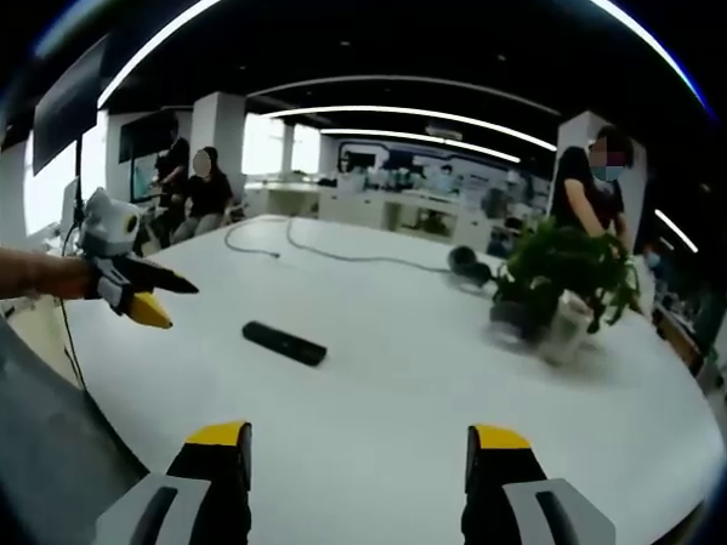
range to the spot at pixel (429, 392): 0.321 m.
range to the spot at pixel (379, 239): 1.031 m.
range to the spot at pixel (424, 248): 1.000 m.
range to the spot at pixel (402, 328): 0.464 m.
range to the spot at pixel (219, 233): 0.956 m.
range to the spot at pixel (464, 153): 5.207 m.
